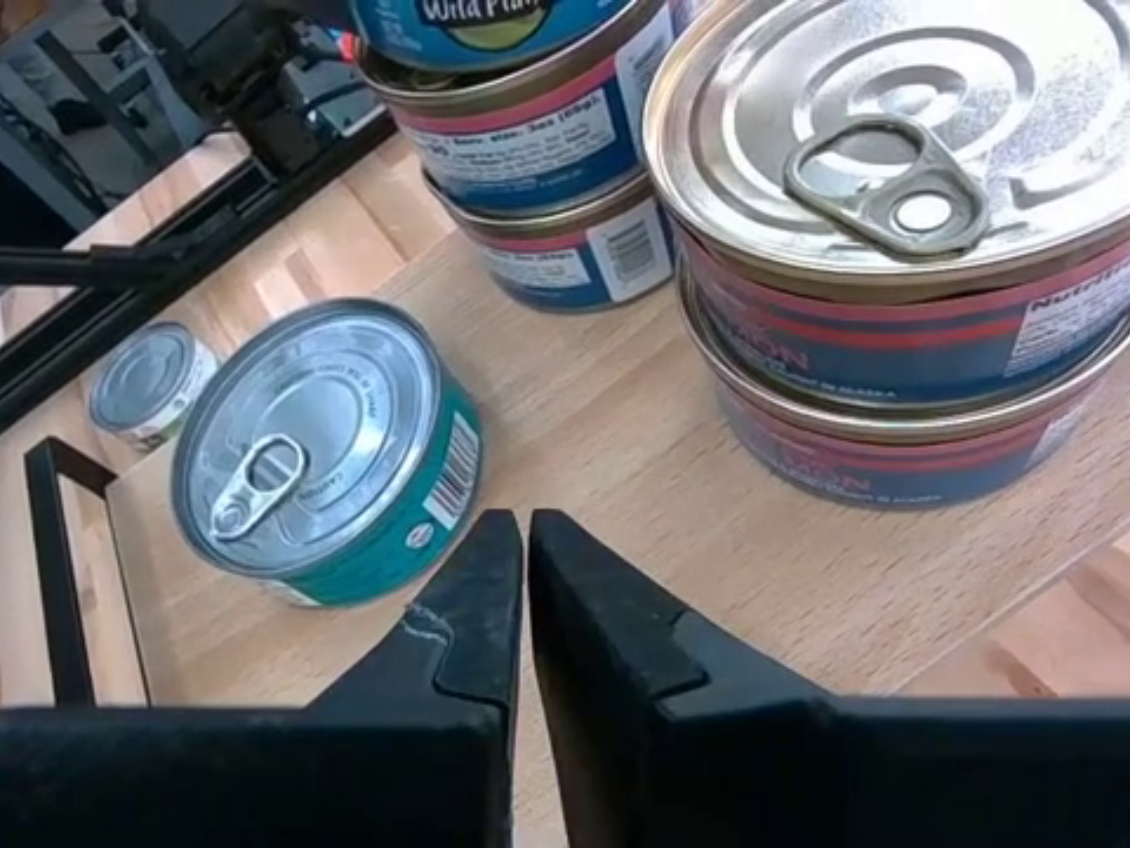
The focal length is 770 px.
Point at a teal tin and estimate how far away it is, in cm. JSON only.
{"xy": [328, 460], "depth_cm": 20.3}
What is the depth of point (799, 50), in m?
0.131
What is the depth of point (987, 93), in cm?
11.6
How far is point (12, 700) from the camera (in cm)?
45.1
